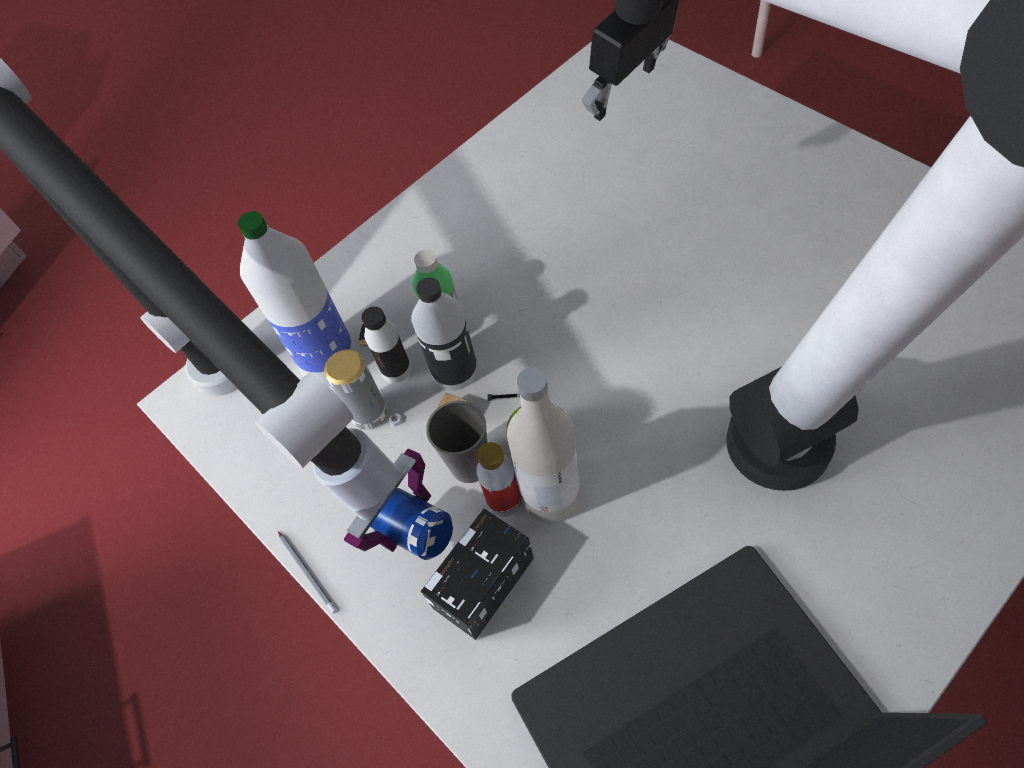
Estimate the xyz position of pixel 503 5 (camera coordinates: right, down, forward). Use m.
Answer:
(-0.027, -1.191, 2.578)

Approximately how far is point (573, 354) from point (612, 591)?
0.35 metres

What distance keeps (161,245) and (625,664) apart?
68.3 centimetres

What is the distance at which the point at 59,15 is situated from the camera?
2812mm

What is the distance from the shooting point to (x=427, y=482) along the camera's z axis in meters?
1.11

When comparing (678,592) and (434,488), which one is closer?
(678,592)

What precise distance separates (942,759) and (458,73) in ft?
6.83

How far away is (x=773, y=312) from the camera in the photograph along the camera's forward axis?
1184 mm

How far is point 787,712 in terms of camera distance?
35.61 inches

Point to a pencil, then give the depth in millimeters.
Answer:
(307,573), 1052 millimeters

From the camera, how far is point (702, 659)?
94.3 centimetres

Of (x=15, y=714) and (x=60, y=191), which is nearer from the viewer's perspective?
(x=60, y=191)

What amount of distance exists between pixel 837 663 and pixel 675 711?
191 mm

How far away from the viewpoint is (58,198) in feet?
2.72

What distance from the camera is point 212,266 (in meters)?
2.15

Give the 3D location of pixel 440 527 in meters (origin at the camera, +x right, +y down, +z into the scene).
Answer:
(-0.083, 0.167, 0.956)

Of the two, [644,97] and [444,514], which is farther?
[644,97]

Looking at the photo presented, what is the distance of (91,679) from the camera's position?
5.362ft
